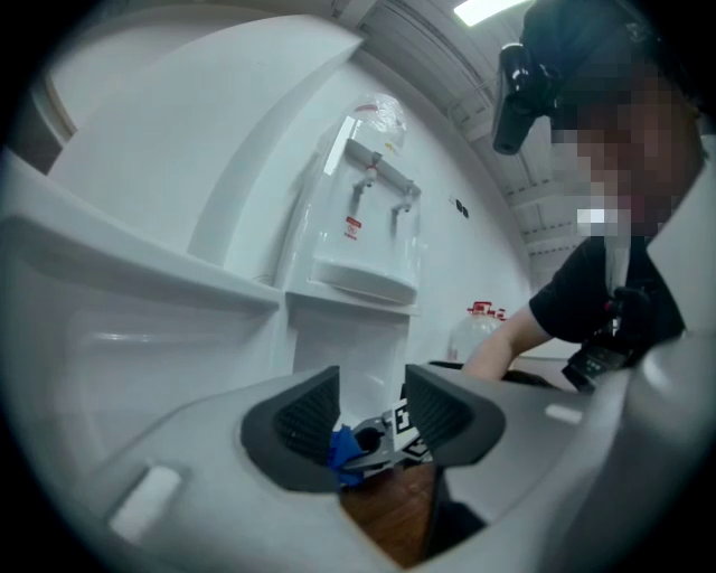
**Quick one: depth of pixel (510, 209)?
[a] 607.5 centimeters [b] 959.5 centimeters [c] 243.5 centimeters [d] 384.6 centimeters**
[c]

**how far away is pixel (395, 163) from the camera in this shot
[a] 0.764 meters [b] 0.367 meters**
[b]

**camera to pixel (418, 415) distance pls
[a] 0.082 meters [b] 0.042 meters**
[a]

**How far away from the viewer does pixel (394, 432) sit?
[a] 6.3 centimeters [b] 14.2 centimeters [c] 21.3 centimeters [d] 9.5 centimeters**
[c]

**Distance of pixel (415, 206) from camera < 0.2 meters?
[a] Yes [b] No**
[b]

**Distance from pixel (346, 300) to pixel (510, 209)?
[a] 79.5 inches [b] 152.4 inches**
[b]

